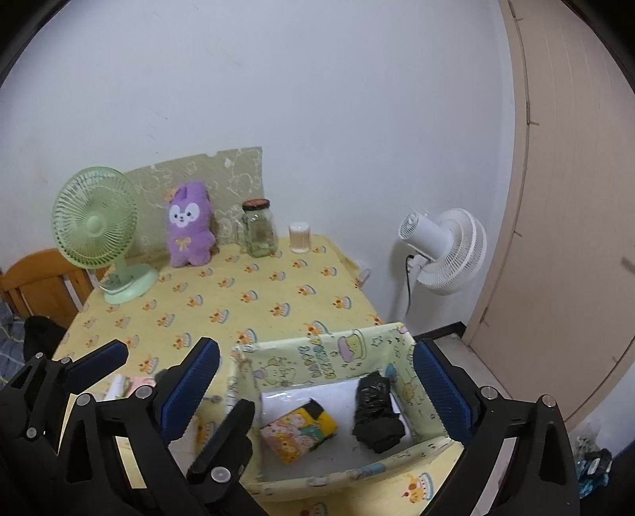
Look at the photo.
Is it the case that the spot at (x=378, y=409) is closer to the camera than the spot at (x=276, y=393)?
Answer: Yes
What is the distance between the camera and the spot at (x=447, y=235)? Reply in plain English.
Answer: It's about 65.4 centimetres away.
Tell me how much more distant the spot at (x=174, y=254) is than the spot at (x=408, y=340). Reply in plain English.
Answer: It's 32.2 centimetres farther away.
